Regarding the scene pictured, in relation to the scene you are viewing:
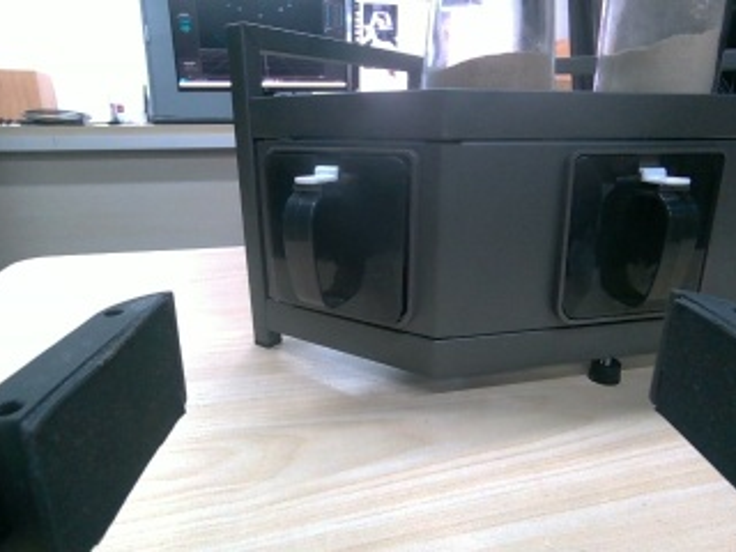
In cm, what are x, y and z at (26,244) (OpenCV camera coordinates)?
(-97.5, -8.9, 141.7)

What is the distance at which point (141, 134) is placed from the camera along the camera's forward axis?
4.648ft

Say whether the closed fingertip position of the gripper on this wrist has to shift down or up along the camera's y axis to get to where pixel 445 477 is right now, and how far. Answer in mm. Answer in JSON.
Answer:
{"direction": "down", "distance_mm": 48}

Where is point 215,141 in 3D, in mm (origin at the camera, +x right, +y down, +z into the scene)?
(-453, -398, 1479)

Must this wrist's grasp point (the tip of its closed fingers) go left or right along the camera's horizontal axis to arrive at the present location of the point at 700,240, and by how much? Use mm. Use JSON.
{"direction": "right", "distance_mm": 125}

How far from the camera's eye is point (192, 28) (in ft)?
5.564

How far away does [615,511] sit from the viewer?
0.126 metres

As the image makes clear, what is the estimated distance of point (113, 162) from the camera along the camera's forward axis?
56.18 inches

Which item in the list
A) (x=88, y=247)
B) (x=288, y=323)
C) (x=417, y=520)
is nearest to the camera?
(x=417, y=520)

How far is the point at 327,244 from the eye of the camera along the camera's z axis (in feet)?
0.505

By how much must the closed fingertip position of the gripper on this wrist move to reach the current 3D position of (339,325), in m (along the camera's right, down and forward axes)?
(-0.020, 0.011, 0.073)

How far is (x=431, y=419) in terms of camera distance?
16.6cm

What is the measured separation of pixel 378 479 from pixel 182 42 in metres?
1.891

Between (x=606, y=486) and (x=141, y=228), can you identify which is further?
(x=141, y=228)

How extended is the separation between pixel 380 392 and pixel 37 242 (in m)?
1.571

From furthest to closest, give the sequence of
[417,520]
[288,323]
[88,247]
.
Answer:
[88,247] > [288,323] > [417,520]

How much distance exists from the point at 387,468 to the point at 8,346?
0.623 ft

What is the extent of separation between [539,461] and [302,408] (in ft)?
0.257

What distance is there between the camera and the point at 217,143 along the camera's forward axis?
1.482 m

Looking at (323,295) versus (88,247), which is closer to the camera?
(323,295)

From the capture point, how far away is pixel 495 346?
0.575 ft

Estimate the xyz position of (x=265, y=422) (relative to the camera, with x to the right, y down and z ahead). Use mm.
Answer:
(-34, 48, 164)

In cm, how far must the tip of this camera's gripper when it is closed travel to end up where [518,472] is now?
6.5

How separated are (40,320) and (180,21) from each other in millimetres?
1742

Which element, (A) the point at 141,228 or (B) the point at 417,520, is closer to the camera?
(B) the point at 417,520

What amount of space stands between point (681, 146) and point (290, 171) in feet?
0.469

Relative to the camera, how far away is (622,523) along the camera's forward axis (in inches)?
4.81
